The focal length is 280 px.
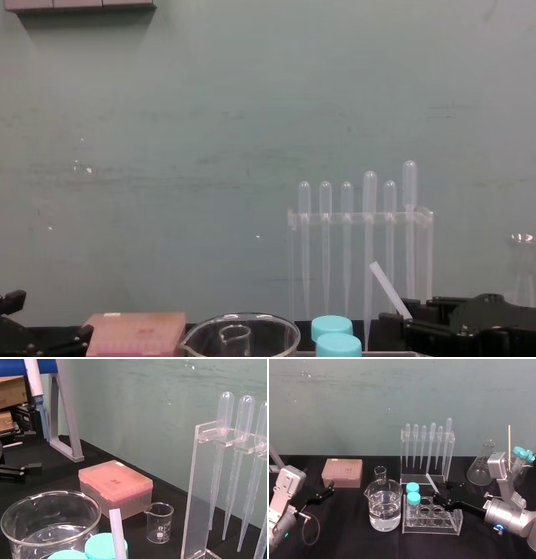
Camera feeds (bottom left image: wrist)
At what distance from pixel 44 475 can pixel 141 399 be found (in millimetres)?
520

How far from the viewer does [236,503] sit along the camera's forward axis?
2.336ft

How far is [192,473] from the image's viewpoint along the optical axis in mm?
306

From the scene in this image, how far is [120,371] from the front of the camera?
1062 millimetres

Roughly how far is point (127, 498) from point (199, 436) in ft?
0.642

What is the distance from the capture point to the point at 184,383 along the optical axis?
83.6 cm

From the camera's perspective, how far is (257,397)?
67.1 centimetres

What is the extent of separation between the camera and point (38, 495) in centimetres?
29.8

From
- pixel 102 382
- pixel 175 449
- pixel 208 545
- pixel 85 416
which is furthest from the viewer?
pixel 85 416

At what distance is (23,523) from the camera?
0.279 meters

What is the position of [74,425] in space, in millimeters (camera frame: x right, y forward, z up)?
(-143, 673, 79)

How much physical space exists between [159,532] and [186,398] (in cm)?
54.1

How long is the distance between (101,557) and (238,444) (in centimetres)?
16.4

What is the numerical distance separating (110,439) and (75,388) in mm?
347

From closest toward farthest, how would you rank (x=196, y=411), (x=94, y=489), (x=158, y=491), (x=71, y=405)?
(x=94, y=489) < (x=158, y=491) < (x=71, y=405) < (x=196, y=411)

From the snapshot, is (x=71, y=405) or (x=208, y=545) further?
(x=71, y=405)

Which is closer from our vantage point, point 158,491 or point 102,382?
point 158,491

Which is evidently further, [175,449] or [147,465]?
[147,465]

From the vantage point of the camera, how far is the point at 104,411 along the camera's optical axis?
1.219 meters

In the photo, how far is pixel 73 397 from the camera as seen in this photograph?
1423mm

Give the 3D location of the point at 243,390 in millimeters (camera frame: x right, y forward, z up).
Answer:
(264, 693, 163)

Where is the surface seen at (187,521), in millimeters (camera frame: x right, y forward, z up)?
(64, 328, -74)

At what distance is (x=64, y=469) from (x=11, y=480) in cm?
25.8
